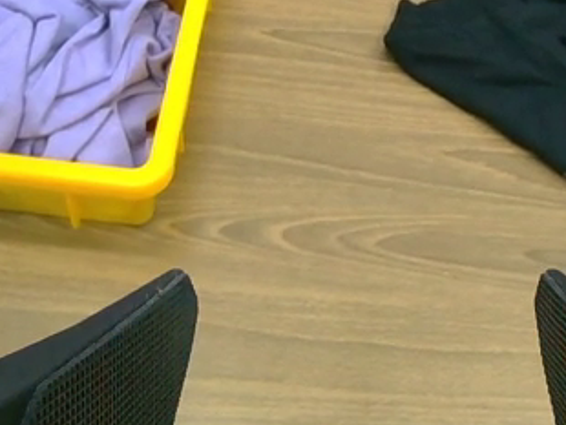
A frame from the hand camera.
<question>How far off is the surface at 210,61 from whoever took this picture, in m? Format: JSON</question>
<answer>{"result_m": 0.498}</answer>
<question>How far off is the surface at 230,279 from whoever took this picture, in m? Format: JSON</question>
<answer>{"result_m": 0.409}</answer>
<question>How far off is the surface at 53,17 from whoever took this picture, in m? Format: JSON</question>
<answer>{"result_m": 0.421}</answer>
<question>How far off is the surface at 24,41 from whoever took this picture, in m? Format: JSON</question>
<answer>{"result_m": 0.406}</answer>
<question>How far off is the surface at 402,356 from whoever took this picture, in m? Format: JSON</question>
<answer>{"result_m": 0.391}</answer>
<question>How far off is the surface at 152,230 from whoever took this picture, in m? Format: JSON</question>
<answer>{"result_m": 0.422}</answer>
